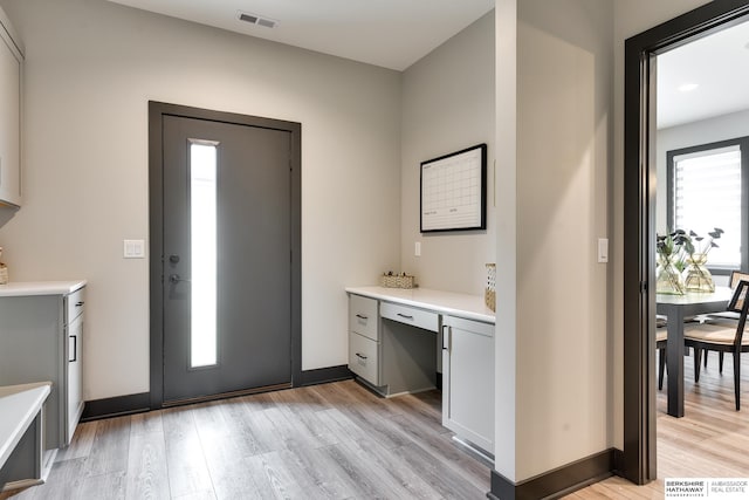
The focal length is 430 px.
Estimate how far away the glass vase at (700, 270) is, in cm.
362.3
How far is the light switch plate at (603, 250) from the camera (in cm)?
209.8
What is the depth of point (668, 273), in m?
3.55
